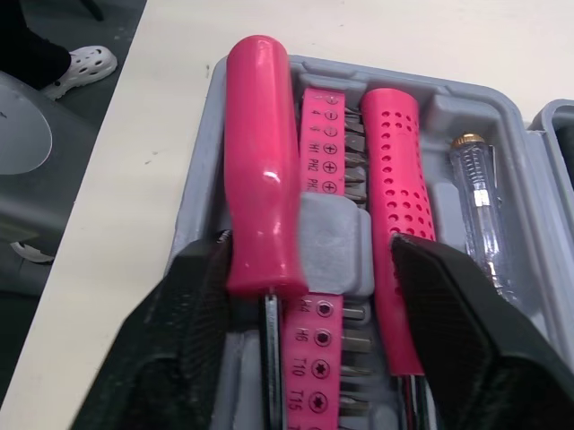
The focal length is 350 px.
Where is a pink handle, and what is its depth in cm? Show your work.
Location: (262, 160)
Endpoints: (225, 167), (298, 165)
Span in the image = √((298 - 225)² + (167 - 165)²) = 73 px
Real span ≈ 2.2 cm
Distance from the camera = focal length · real span / span in the image = 350 · 2.2 / 73 = 10.5 cm
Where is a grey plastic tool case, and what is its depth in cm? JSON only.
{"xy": [534, 188], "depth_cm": 12.3}
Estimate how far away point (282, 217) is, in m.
0.095
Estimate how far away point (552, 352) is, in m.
0.061
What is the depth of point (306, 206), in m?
0.111
